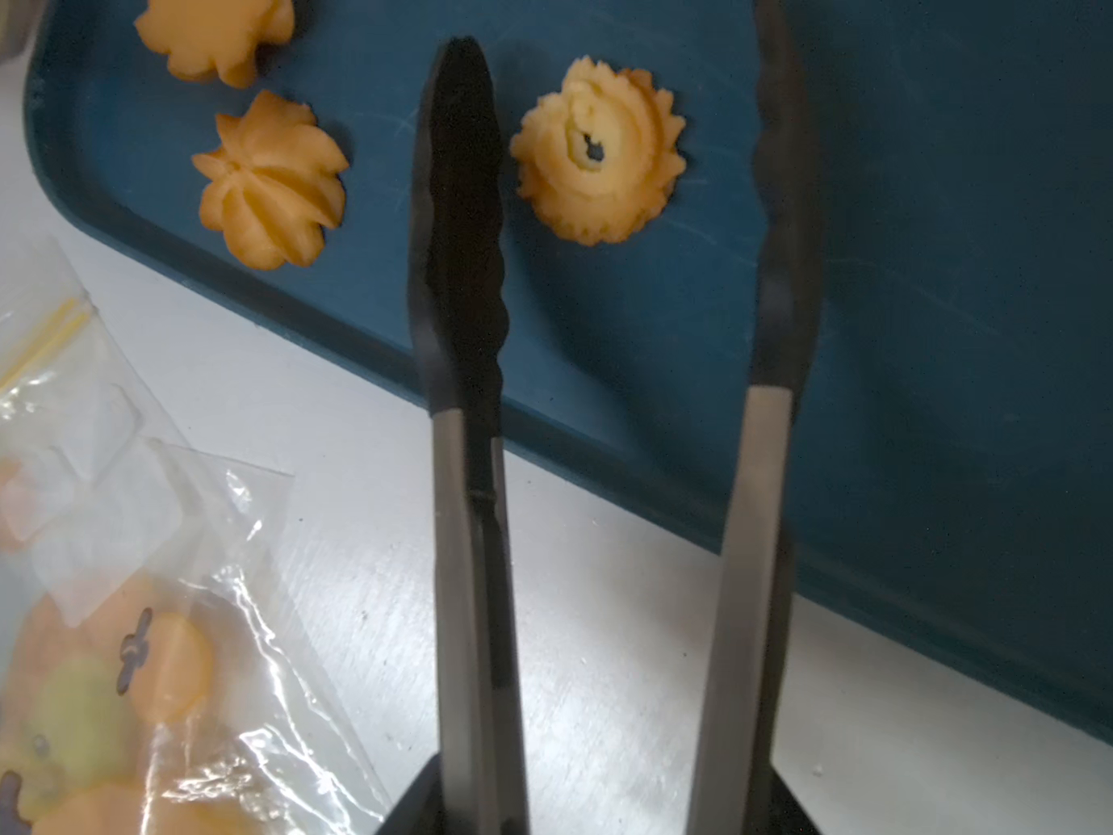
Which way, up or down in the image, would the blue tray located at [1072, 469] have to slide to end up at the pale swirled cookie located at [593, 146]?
up

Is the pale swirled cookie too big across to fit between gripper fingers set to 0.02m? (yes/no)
yes

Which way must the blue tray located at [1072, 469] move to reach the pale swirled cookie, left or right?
left

